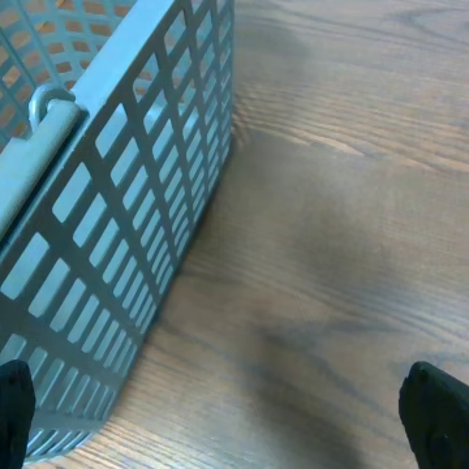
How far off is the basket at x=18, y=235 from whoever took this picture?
12.6 centimeters
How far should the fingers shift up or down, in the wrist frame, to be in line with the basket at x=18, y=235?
1.7 centimeters up
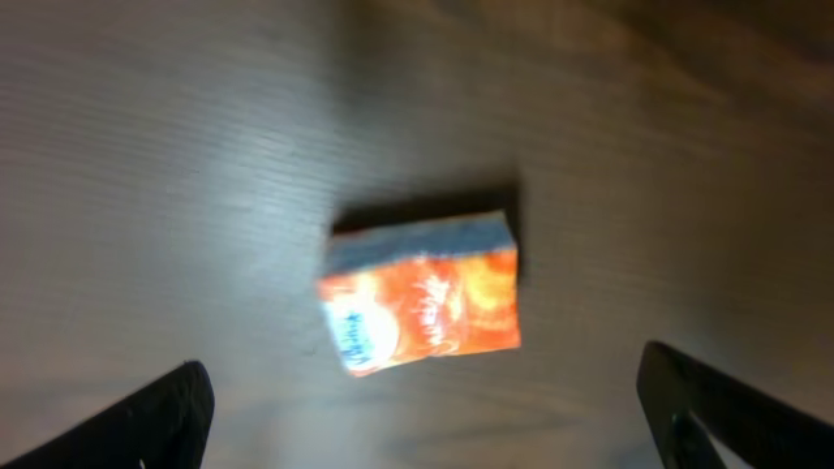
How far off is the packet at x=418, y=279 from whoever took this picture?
15.4 centimeters
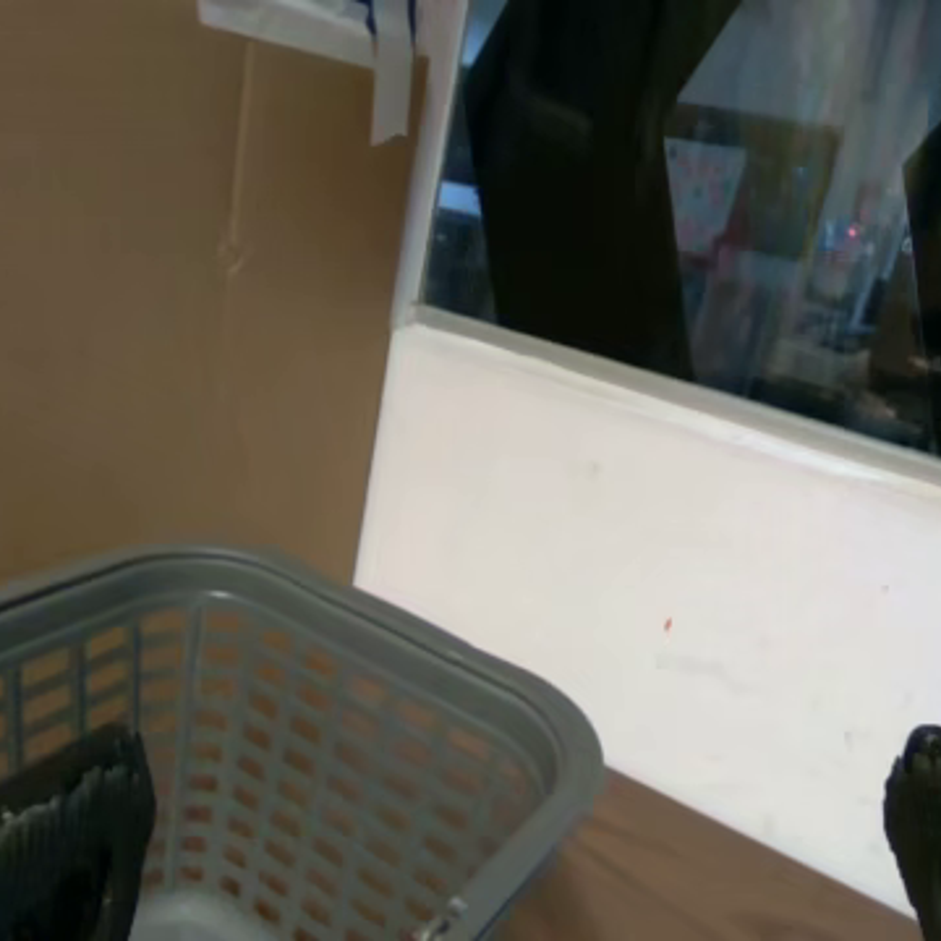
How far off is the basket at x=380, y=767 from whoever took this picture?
47.9 centimeters
